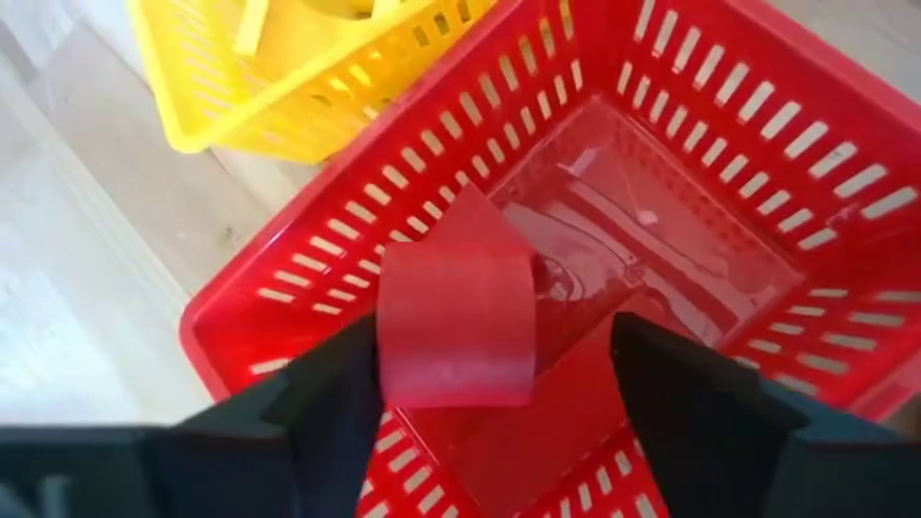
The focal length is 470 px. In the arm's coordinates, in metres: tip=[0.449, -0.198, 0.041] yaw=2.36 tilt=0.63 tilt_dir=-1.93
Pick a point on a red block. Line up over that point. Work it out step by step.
Red block: at (454, 324)
Spot straight below the gripper: (503, 334)
Gap right in the picture ≈ -0.007 m
Gap up in the picture ≈ 0.001 m
Picture right, in the arm's axes = (cos(yaw), sin(yaw)) = (cos(2.36), sin(2.36)) = (-0.710, 0.704)
Picture up, in the arm's axes = (-sin(yaw), cos(yaw)) = (-0.704, -0.710)
Move = gap right * picture right + gap up * picture up = -0.007 * (-0.710, 0.704) + 0.001 * (-0.704, -0.710) = (0.004, -0.006) m
New position = tip + move = (0.449, -0.198) + (0.004, -0.006) = (0.453, -0.204) m
Length of the move = sqrt(0.004^2 + (-0.006)^2) = 0.007 m
Lined up before moving (within 0.02 m)? 0.007 < 0.02, so yes
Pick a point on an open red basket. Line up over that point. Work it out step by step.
Open red basket: at (806, 216)
Spot straight below the gripper: (503, 334)
Gap right in the picture ≈ 0.081 m
Gap up in the picture ≈ 0.034 m
Picture right, in the arm's axes = (cos(yaw), sin(yaw)) = (cos(2.36), sin(2.36)) = (-0.710, 0.704)
Picture up, in the arm's axes = (-sin(yaw), cos(yaw)) = (-0.704, -0.710)
Move = gap right * picture right + gap up * picture up = 0.081 * (-0.710, 0.704) + 0.034 * (-0.704, -0.710) = (-0.081, 0.033) m
New position = tip + move = (0.449, -0.198) + (-0.081, 0.033) = (0.368, -0.165) m
Length of the move = sqrt((-0.081)^2 + 0.033^2) = 0.087 m
Lined up before moving (within 0.02 m)? 0.087 >= 0.02, so no
